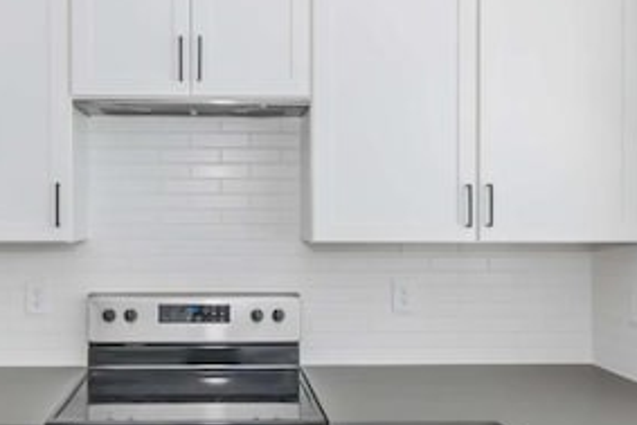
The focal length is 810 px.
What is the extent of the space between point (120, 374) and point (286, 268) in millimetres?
654

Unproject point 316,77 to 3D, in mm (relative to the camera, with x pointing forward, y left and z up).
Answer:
(2397, 12, 396)

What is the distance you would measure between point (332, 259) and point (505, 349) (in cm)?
67

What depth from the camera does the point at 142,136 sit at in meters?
2.68

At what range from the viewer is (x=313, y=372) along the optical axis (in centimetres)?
268

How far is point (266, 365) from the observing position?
8.40 ft

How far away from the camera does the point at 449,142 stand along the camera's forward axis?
246cm

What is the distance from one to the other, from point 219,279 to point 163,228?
26 cm

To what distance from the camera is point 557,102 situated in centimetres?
251

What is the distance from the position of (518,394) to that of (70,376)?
4.45ft

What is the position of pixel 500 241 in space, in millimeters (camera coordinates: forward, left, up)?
(2489, -535, -87)

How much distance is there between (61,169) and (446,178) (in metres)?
1.13

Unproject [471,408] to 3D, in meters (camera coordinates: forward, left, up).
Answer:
(2.24, -0.41, -0.53)

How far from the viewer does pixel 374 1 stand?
7.94ft

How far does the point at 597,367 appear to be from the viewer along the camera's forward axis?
2.83 metres

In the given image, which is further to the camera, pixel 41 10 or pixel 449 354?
pixel 449 354

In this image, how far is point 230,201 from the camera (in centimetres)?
272

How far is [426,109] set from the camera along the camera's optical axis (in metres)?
2.45

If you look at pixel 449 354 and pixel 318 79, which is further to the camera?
pixel 449 354

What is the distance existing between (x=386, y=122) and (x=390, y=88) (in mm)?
100
